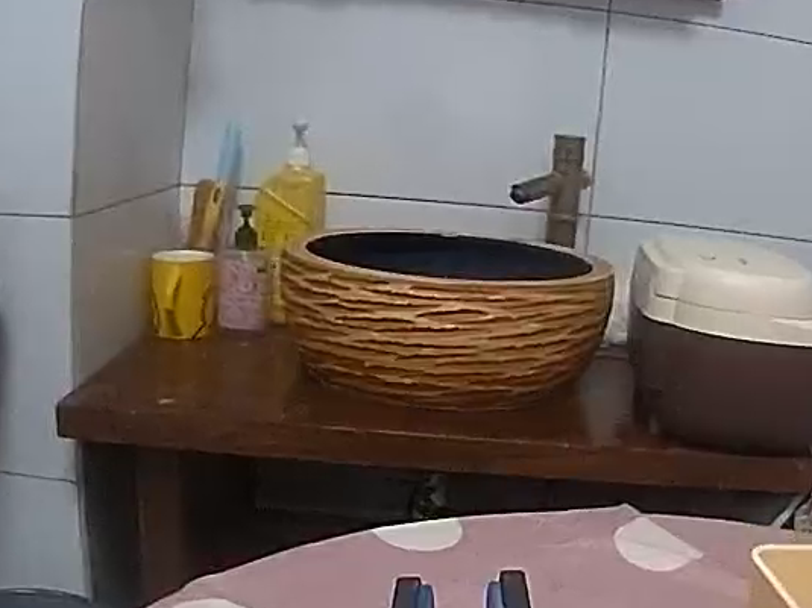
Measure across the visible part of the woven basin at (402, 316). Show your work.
Physical size ≈ 33.8 cm
Edge pixels: (284, 303), (599, 338)
Size in the image = √((599 − 284)² + (338 − 303)²) = 317 px
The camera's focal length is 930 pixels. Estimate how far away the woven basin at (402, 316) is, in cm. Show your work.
Distance from the camera = focal length × physical size / size in the image = 930 × 33.8 / 317 = 99.2 cm
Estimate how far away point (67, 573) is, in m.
1.009
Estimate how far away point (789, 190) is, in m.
1.311
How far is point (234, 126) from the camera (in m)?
1.230
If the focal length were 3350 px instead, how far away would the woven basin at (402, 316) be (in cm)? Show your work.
Distance from the camera = focal length × physical size / size in the image = 3350 × 33.8 / 317 = 357.2 cm
